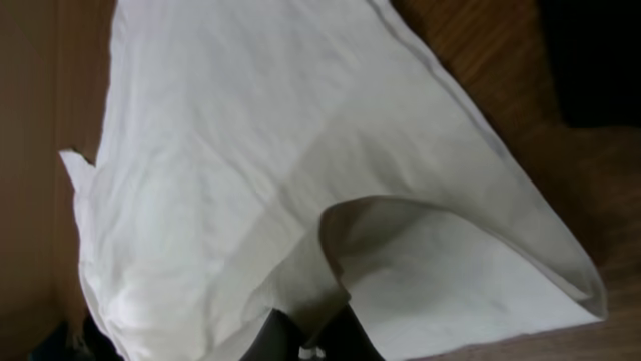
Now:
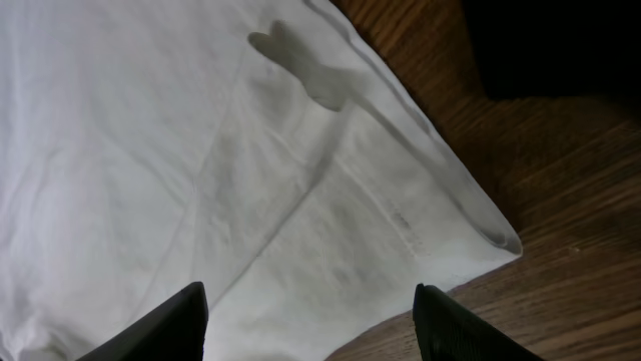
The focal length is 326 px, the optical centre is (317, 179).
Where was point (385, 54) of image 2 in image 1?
[464, 82]
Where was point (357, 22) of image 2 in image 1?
[439, 53]
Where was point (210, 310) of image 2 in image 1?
[281, 300]
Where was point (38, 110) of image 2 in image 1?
[148, 117]
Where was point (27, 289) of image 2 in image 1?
[123, 265]
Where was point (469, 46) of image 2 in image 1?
[549, 77]
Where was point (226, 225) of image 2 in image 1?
[303, 225]
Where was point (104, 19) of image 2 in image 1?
[211, 43]
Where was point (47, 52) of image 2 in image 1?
[161, 69]
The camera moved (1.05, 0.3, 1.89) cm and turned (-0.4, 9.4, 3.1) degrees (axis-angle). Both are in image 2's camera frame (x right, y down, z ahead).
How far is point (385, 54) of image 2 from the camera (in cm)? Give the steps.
In image 1: (464, 82)
Lens distortion: small
Corrected for the turn = (464, 82) rotated by (0.4, -9.4, -3.1) degrees = (399, 79)
Parallax in y = 79 - 54 = 25 px
Pixels from centre = 79 - 179 = -100 px
Depth = (focal length × move down - pixels from centre × move ahead) / parallax = (326 × 0.3 - (-100) × 1.89) / 25 = (97.8 - (-189)) / 25 = 286.8 / 25 = 11.5 cm
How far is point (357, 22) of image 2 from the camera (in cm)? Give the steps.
In image 1: (439, 53)
Lens distortion: small
Corrected for the turn = (439, 53) rotated by (0.4, -9.4, -3.1) degrees = (375, 51)
Parallax in y = 51 - 22 = 29 px
Pixels from centre = 51 - 179 = -128 px
Depth = (focal length × move down - pixels from centre × move ahead) / parallax = (326 × 0.3 - (-128) × 1.89) / 29 = (97.8 - (-241.92)) / 29 = 339.72 / 29 = 11.7 cm
